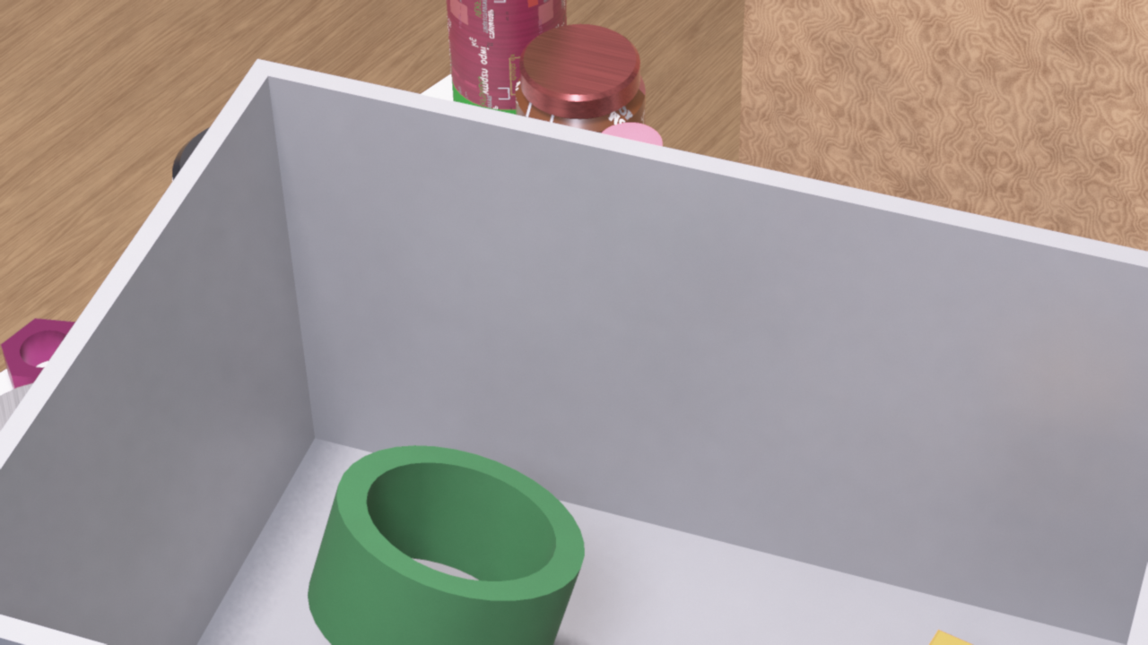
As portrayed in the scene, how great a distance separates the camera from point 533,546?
1.022 m

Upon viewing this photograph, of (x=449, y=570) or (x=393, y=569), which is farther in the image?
(x=449, y=570)

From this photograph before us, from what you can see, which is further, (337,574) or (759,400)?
(759,400)

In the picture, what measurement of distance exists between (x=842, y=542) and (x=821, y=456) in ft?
0.173

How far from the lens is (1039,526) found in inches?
42.06

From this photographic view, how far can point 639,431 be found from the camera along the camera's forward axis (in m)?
1.113

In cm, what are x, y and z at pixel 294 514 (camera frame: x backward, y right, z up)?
(-116.1, -12.6, -8.7)

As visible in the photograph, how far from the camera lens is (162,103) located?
2.594 metres

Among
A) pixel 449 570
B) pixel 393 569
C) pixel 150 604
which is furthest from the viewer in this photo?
pixel 449 570

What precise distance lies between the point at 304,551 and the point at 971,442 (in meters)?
0.303

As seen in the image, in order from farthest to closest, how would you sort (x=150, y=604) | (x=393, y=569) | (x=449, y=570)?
(x=449, y=570)
(x=150, y=604)
(x=393, y=569)

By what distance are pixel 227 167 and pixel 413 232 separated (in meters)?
0.092

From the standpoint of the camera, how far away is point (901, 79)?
5.089ft

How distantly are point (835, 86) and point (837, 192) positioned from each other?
616 millimetres

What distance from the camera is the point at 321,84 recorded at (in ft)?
3.400

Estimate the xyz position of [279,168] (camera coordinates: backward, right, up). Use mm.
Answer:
(-1076, -123, 64)

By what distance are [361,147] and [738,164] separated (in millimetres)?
160

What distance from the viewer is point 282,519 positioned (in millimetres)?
1159

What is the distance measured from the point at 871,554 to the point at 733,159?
142.7 cm

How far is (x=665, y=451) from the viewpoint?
111.6 cm

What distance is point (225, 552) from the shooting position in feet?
3.664

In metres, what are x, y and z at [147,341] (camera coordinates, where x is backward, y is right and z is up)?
(-0.986, -0.164, -0.007)
